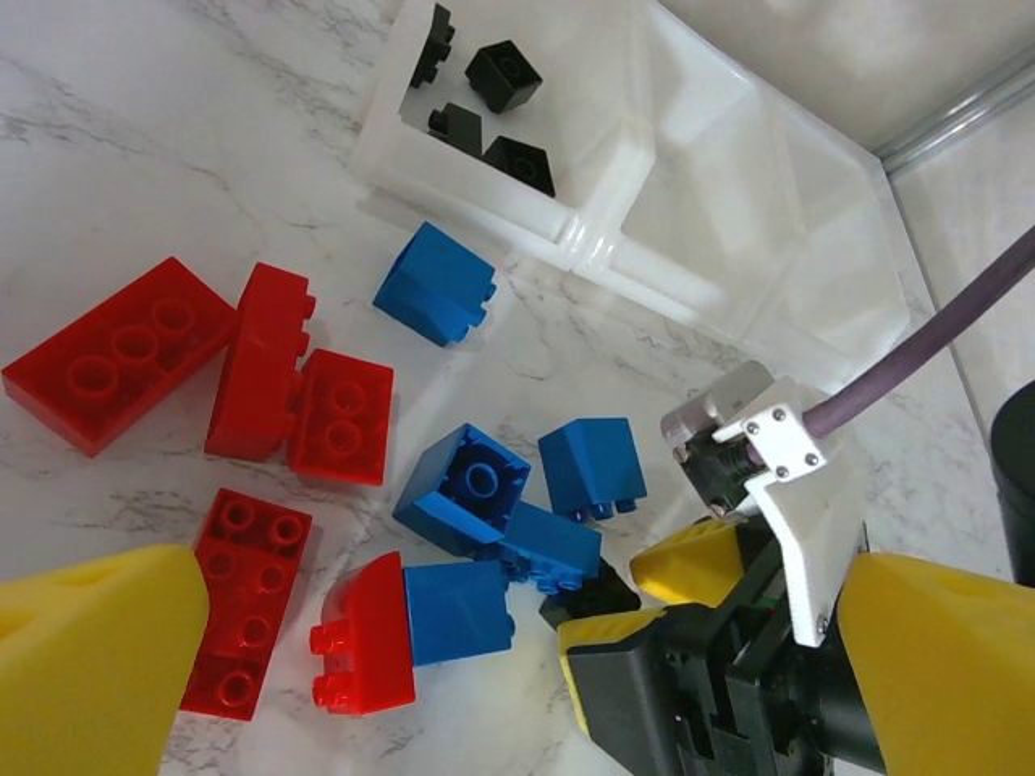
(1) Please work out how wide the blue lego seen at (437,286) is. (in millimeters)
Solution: Looks like 44 millimeters.
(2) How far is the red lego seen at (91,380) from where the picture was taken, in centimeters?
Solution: Around 19.3 centimeters.
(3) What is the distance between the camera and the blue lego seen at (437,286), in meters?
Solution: Depth: 0.267 meters.
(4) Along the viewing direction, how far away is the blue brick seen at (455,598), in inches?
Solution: 8.6 inches from the camera.
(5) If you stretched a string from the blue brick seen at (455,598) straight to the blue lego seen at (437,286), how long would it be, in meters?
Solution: Around 0.125 meters.
